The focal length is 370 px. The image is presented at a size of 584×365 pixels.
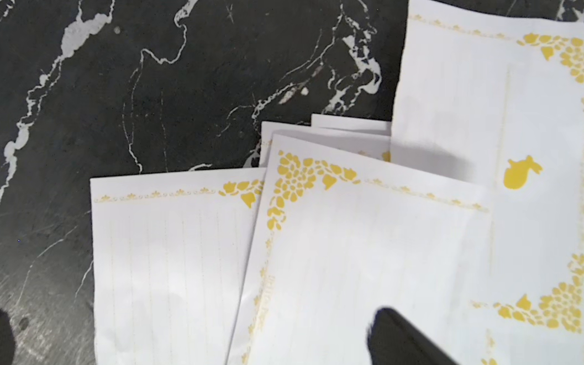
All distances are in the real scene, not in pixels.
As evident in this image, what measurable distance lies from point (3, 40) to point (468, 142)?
0.756ft

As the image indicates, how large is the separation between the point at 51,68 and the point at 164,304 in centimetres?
11.6

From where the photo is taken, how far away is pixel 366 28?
0.663 ft

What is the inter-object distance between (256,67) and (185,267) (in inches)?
3.82

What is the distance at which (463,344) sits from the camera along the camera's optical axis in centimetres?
21.9

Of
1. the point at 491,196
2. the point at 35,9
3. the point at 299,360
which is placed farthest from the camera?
the point at 491,196

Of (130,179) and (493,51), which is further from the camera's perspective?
(493,51)

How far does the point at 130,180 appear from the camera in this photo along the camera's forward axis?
0.162 metres

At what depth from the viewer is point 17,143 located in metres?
0.143

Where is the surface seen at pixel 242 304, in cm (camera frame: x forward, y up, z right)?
(18.2, -5.2, -2.5)

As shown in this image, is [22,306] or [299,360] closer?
[22,306]

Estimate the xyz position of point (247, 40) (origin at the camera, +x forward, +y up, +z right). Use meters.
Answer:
(0.179, 0.067, -0.022)

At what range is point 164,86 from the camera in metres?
0.165

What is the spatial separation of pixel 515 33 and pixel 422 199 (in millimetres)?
94

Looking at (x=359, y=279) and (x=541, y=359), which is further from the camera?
(x=541, y=359)

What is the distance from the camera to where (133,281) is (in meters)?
0.167

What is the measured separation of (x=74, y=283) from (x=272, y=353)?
0.096 metres

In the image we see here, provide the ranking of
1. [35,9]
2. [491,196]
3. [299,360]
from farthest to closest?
[491,196] > [299,360] > [35,9]

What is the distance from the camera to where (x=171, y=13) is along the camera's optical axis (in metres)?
0.163

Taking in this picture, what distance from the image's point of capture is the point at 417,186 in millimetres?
203

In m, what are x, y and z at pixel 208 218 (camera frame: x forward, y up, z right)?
(0.176, -0.016, -0.040)

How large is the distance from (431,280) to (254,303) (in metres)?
0.086

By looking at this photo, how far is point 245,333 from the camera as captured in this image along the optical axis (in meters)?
0.184
